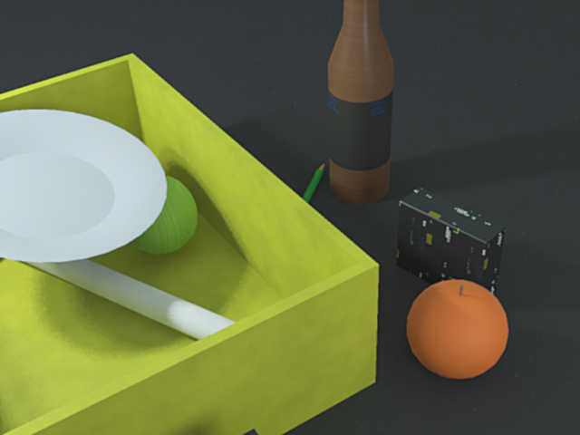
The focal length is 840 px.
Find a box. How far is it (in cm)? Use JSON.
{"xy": [448, 241], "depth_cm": 69.1}
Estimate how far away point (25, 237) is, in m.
0.675
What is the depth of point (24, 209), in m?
0.700
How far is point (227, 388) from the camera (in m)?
0.551
